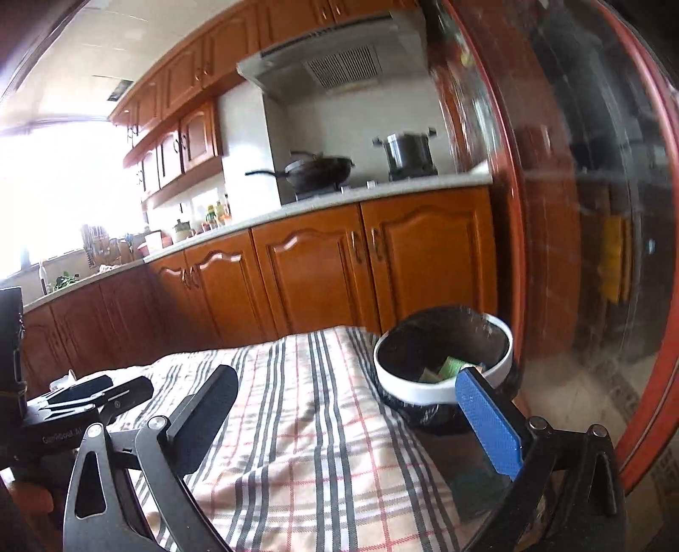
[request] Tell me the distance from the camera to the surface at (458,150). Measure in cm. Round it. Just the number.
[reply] 104
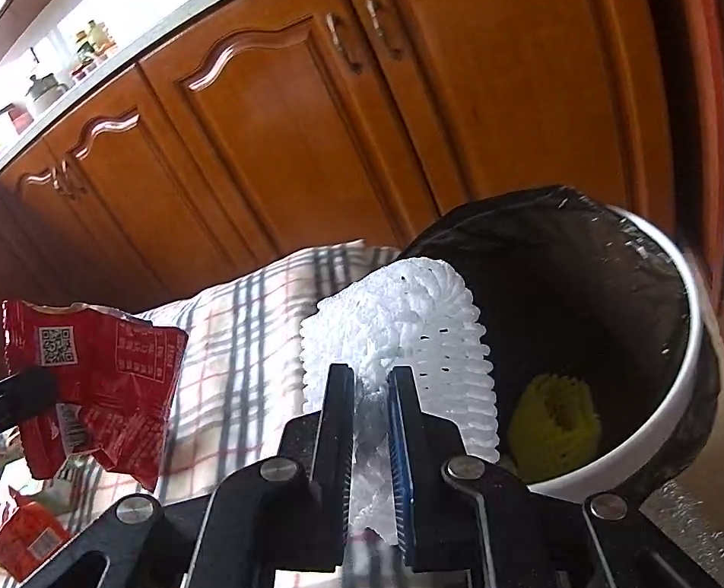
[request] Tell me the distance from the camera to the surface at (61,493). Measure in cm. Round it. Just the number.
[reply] 29
